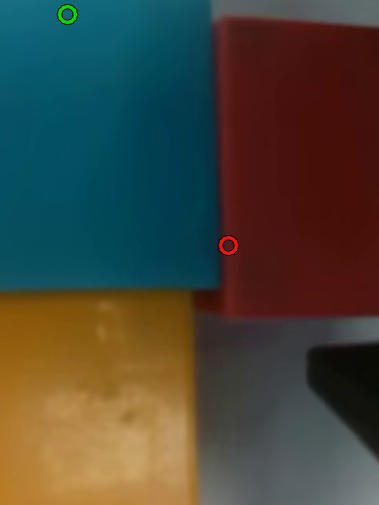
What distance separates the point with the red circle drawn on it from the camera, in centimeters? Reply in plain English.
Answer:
Approximately 9.9 cm.
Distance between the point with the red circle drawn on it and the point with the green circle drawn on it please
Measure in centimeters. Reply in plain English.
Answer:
Somewhere around 3.7 cm.
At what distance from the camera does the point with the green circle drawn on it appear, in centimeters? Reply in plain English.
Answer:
9.3 cm, roughly.
